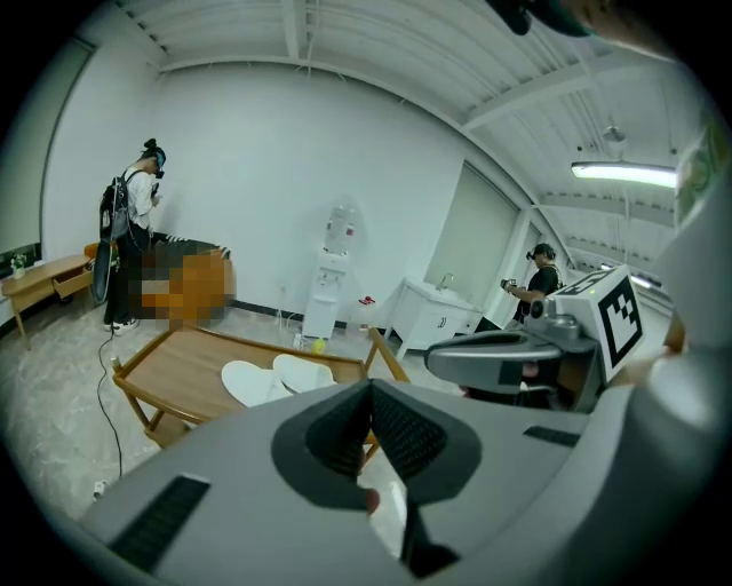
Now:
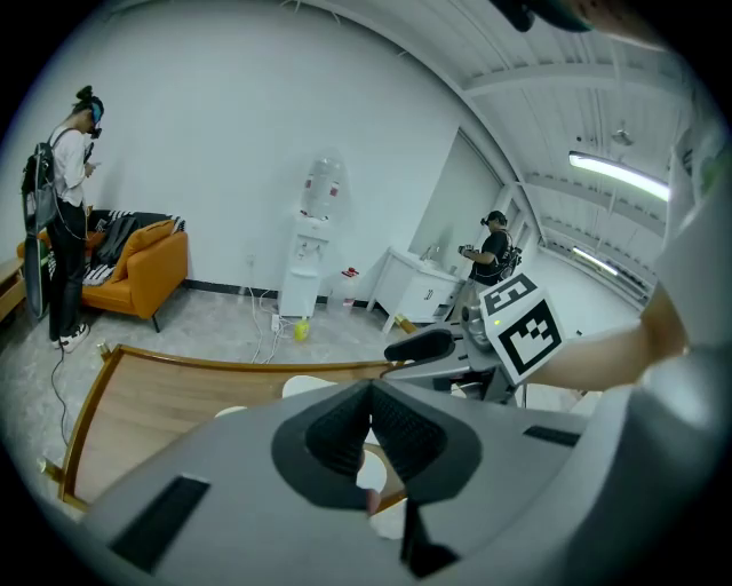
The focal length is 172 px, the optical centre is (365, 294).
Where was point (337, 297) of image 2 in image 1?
[355, 322]
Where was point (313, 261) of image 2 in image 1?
[333, 289]
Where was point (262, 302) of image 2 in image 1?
[289, 323]
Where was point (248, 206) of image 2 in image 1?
[282, 243]
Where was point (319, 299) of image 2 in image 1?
[338, 323]
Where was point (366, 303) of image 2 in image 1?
[384, 331]
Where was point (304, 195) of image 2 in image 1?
[326, 235]
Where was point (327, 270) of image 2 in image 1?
[346, 298]
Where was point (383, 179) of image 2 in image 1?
[395, 217]
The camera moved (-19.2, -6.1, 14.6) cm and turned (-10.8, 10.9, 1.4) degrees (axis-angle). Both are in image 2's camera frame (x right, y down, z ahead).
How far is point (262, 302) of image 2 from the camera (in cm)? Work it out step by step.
Same point in image 1: (289, 323)
Lens distortion: too large to triangulate
Depth ≈ 148.5 cm
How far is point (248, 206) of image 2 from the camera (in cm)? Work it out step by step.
Same point in image 1: (282, 243)
Lens distortion: too large to triangulate
Depth ≈ 113.1 cm
